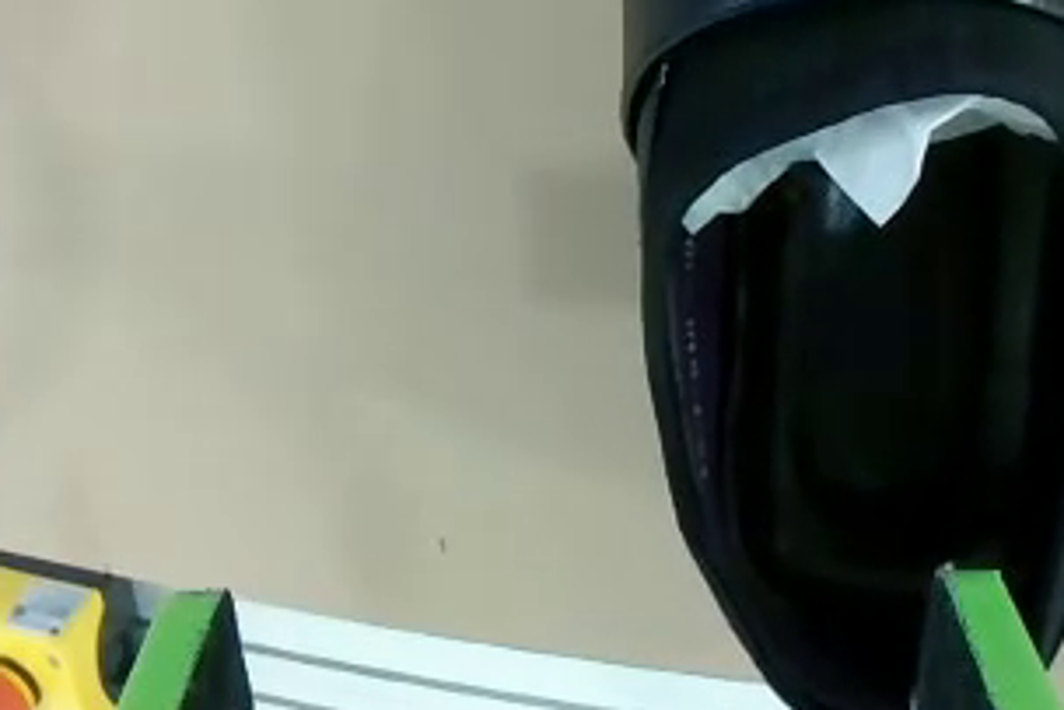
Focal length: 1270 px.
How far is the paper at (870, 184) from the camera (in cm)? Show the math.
Real size ≈ 1.2 cm
Opposite edges: (844, 118), (885, 222)
Size in pixels = √((885 - 844)² + (222 - 118)²) = 112 px
Distance = focal length × real size / size in pixels = 1270 × 1.2 / 112 = 13.6 cm
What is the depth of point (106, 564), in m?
0.34
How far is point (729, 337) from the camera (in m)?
0.17
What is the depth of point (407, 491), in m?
0.30
